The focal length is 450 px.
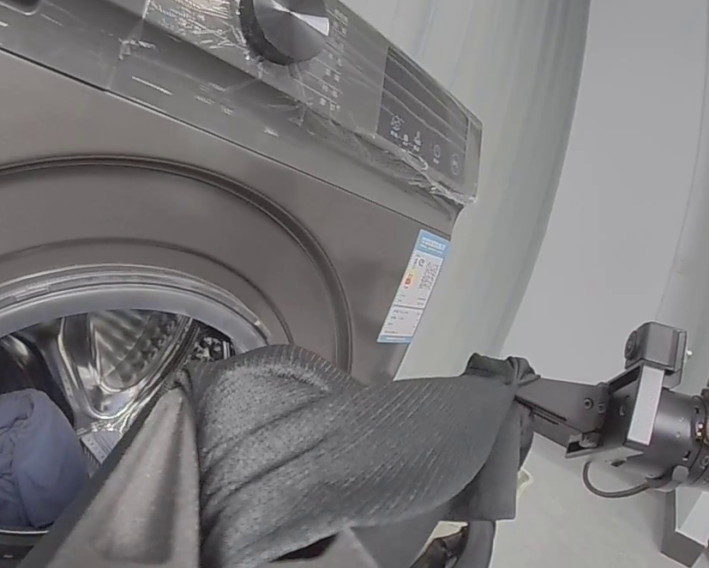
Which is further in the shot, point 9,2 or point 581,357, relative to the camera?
point 581,357

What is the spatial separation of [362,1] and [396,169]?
867 millimetres

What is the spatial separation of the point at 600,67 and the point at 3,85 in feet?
9.465

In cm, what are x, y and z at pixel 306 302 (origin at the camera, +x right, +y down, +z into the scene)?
(-3.6, 1.5, 35.3)

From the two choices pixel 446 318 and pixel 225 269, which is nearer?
pixel 225 269

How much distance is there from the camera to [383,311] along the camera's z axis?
42.2 centimetres

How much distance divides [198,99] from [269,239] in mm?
115

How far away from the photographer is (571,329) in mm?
2396

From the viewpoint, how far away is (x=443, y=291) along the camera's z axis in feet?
5.964

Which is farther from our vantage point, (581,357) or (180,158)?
(581,357)

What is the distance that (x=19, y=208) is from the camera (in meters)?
0.174

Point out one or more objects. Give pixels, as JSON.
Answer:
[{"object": "cloth", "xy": [340, 451]}]

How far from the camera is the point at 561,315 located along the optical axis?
242.3 cm

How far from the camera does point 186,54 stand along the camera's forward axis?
0.191 meters

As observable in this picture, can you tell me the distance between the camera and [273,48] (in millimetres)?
212

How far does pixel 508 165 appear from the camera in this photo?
74.57 inches

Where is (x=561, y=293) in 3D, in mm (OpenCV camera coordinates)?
(1095, 89, 2430)

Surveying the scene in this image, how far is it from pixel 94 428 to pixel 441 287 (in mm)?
1414
